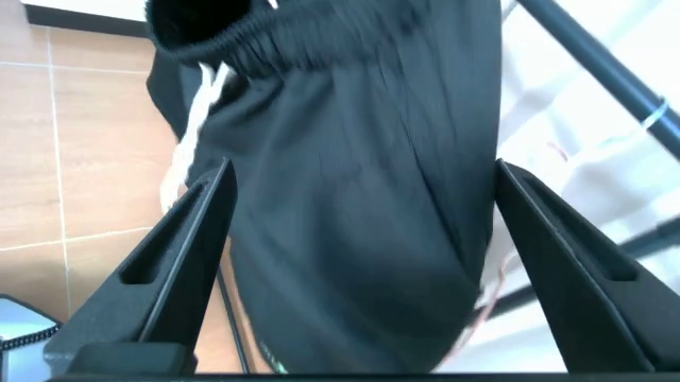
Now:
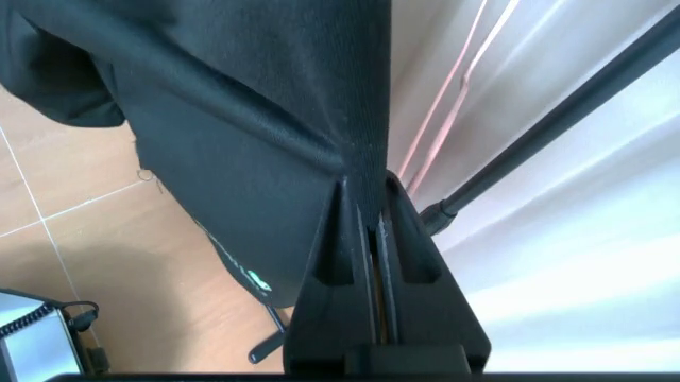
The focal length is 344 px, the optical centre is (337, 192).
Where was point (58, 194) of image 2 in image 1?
[86, 220]
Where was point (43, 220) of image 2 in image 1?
[64, 240]
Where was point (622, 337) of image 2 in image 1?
out of view
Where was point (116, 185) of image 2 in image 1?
[139, 223]
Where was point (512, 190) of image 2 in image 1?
[499, 318]
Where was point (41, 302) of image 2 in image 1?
[54, 324]
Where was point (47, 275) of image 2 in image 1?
[50, 295]
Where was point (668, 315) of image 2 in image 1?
out of view
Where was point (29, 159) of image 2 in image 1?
[71, 182]
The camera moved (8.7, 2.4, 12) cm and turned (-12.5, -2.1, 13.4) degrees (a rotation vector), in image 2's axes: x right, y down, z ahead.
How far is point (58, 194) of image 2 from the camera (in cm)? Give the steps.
Match in image 1: (86, 220)
Lens distortion: small
Without the rotation = (86, 220) rotated by (12.5, 2.1, -13.4) degrees = (112, 200)
Disparity in x = 112 - 58 = 54 px
Pixels from centre = 112 - 337 = -225 px
Depth = (focal length × move right - pixels from centre × move ahead) / disparity = (344 × 8.7 - (-225) × 12) / 54 = (2992.8 - (-2700)) / 54 = 5692.8 / 54 = 105.4 cm
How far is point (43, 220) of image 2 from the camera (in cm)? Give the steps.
Match in image 1: (64, 240)
Lens distortion: too large to triangulate
Depth ≈ 100.4 cm
